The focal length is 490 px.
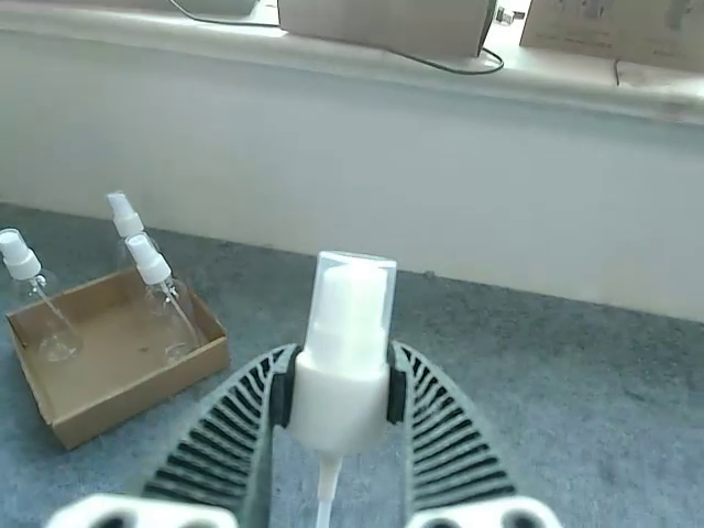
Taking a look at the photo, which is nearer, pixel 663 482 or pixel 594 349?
pixel 663 482

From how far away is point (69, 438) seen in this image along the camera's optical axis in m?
0.397

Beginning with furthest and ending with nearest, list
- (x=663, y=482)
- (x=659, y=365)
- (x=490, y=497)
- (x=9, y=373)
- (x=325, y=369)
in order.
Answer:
(x=659, y=365) > (x=9, y=373) > (x=663, y=482) > (x=325, y=369) > (x=490, y=497)

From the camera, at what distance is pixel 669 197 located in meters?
0.475

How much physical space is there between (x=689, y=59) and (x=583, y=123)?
0.094 meters

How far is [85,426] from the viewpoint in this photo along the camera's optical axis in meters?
0.400

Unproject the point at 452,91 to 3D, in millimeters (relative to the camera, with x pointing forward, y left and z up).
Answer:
(456, -80, 158)

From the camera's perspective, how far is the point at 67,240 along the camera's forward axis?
24.09 inches

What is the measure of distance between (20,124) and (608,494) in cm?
72.6

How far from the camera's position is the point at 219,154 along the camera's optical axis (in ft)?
1.821

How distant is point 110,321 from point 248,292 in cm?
14.1

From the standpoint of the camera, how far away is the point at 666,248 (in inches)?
20.11

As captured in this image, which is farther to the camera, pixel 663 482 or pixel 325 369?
pixel 663 482

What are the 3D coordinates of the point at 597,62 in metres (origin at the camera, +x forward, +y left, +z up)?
(0.431, -0.202, 0.175)

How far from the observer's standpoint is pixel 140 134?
561 millimetres

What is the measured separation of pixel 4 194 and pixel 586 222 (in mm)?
729

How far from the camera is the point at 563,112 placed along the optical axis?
1.462 ft
